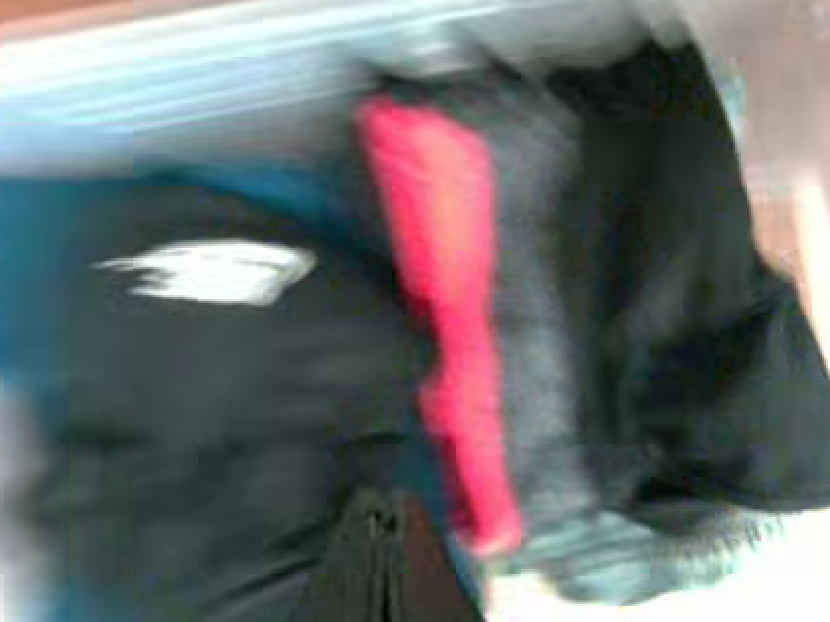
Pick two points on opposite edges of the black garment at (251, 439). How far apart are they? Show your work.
Actual span ≈ 12.3 cm
Endpoints: (47, 393), (393, 471)
Span in pixels = √((393 − 47)² + (471 − 393)²) = 355 px
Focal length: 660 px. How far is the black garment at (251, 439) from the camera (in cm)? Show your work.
Depth = focal length × actual span / span in pixels = 660 × 12.3 / 355 = 22.9 cm
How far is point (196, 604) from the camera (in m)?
0.225
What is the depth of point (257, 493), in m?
0.222
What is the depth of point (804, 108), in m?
0.274
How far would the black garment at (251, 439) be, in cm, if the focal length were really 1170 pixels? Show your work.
Depth = focal length × actual span / span in pixels = 1170 × 12.3 / 355 = 40.5 cm
